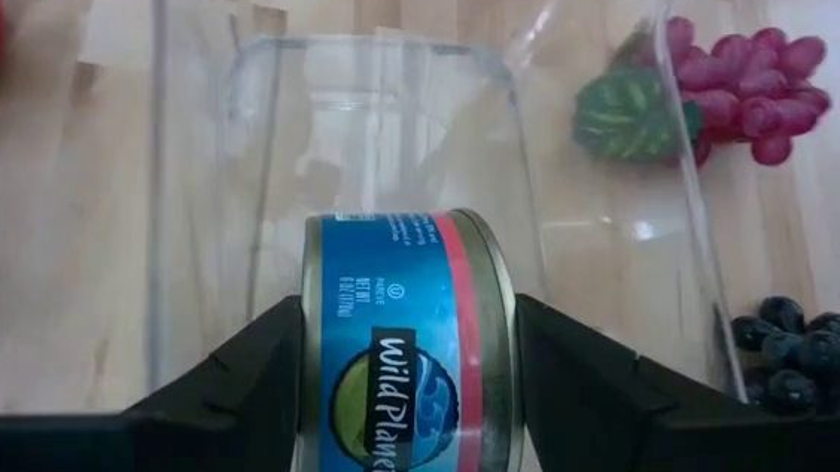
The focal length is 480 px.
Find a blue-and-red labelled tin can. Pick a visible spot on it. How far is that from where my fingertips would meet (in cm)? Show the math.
Where the fingertips would meet: at (412, 313), depth ≈ 11.0 cm
Blue-and-red labelled tin can: at (411, 405), depth ≈ 9.0 cm
Forward = object depth - fingertip depth = 9.0 - 11.0 = -2.0 cm
Right of the fingertips ≈ -0.2 cm
Down from the fingertips ≈ 1.4 cm
Straight-line distance = √(forward² + right² + down²) = √((-2.0)² + (-0.2)² + 1.4²) = 2.4 cm
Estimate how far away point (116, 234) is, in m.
0.199
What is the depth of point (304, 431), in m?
0.092
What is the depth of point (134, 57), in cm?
21.6
